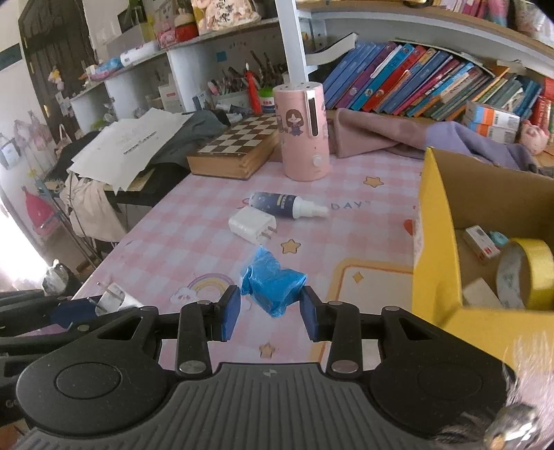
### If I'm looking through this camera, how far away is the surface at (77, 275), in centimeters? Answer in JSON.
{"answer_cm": 120.1}

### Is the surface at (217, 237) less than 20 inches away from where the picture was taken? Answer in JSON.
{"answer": true}

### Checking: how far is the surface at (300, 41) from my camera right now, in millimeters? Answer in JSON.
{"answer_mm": 450}

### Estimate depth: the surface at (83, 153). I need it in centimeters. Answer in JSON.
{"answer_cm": 64.4}

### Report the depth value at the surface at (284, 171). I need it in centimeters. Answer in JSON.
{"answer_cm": 47.7}

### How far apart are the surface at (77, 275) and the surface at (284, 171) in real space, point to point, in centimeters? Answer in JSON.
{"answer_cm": 141.4}

